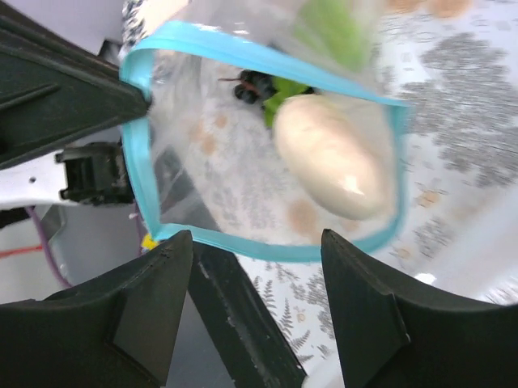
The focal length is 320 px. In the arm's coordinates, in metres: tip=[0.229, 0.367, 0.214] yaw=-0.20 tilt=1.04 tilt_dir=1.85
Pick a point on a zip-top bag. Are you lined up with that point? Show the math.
Zip-top bag: at (267, 145)
Spot straight below the gripper: (384, 217)
Error right in the picture: about -0.137 m
Error up in the picture: about 0.081 m
Picture right, in the arm's axes = (cos(yaw), sin(yaw)) = (cos(-0.20), sin(-0.20)) = (0.980, -0.199)
Picture up, in the arm's axes = (-sin(yaw), cos(yaw)) = (0.199, 0.980)
Move = error right * picture right + error up * picture up = -0.137 * (0.980, -0.199) + 0.081 * (0.199, 0.980) = (-0.118, 0.107) m
Goal = tip + move = (0.229, 0.367) + (-0.118, 0.107) = (0.111, 0.474) m
Distance to move = sqrt((-0.118)^2 + 0.107^2) = 0.159 m
Lined up (within 0.02 m)? 0.159 >= 0.02, so no
